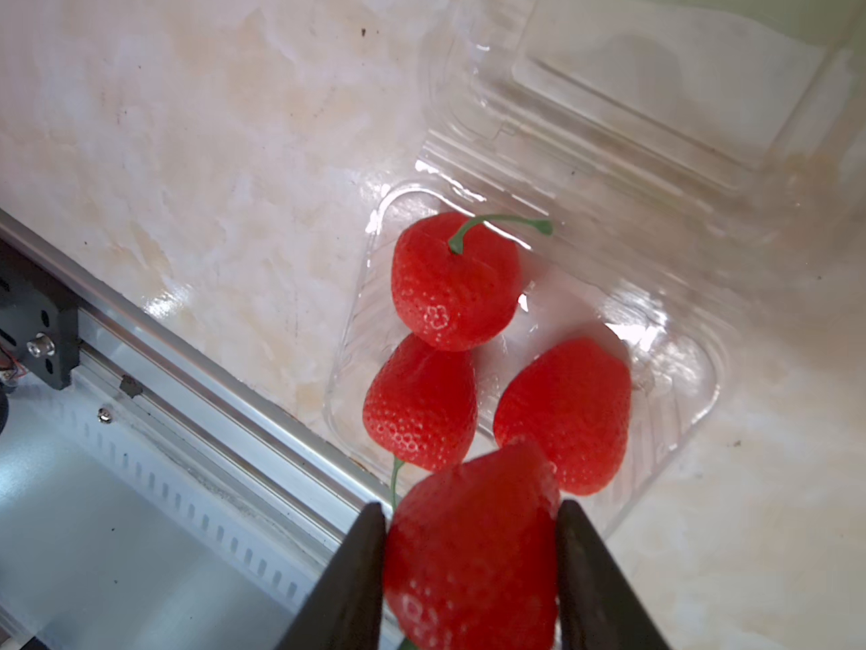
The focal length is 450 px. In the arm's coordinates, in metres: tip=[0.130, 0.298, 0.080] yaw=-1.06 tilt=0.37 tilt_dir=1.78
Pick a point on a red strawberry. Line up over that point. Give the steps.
Red strawberry: pixel (474, 572)
Spot straight below the gripper: (465, 534)
Offset right in the picture ~ 0.007 m
Offset up in the picture ~ 0.009 m (as if seen from straight overhead; perspective puts the point's pixel below the landing spot)
Picture right, in the arm's axes = (cos(yaw), sin(yaw)) = (cos(-1.06), sin(-1.06)) = (0.489, -0.872)
Picture up, in the arm's axes = (-sin(yaw), cos(yaw)) = (0.872, 0.489)
Move = offset right * picture right + offset up * picture up = 0.007 * (0.489, -0.872) + 0.009 * (0.872, 0.489) = (0.011, -0.002) m
Goal = tip + move = (0.130, 0.298) + (0.011, -0.002) = (0.141, 0.296) m
Distance to move = sqrt(0.011**2 + (-0.002)**2) = 0.011 m
Lined up before moving (within 0.02 m)? 0.011 < 0.02, so yes
